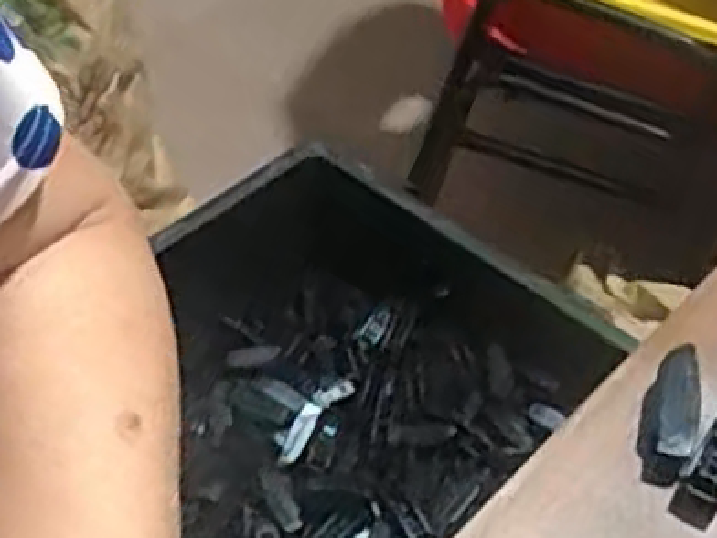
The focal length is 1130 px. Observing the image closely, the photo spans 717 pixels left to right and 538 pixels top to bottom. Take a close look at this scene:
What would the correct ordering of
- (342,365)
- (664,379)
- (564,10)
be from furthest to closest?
(564,10), (342,365), (664,379)

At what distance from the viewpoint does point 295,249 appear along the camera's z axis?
99.4cm

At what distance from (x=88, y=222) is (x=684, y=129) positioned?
0.810 meters

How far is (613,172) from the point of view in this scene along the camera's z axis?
1.101 metres

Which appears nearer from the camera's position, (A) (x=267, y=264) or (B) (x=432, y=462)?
(B) (x=432, y=462)

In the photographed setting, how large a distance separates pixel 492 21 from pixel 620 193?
0.698 feet

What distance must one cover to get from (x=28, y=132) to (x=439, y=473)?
565 mm

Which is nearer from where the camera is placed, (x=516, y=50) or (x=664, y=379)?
(x=664, y=379)

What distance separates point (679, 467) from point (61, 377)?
0.233 m

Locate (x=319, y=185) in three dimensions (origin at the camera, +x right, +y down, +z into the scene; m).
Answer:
(-0.033, -0.073, 0.989)

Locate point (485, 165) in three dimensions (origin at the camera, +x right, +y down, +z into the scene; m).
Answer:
(0.131, -0.106, 1.155)

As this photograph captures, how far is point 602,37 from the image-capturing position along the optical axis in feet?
3.404

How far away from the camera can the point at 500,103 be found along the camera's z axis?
1.122 meters

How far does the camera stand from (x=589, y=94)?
1074mm

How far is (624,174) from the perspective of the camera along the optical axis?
3.598 feet

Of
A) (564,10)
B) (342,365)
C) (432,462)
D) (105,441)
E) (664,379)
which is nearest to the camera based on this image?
(105,441)

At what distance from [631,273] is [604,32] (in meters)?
0.258

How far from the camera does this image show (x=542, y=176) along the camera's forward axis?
3.720 ft

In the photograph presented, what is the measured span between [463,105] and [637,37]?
19.7 cm

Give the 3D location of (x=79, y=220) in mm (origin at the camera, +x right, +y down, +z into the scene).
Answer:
(-87, -16, 365)

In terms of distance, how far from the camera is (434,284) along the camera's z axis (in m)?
0.964

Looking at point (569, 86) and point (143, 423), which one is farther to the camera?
point (569, 86)

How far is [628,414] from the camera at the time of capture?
447mm
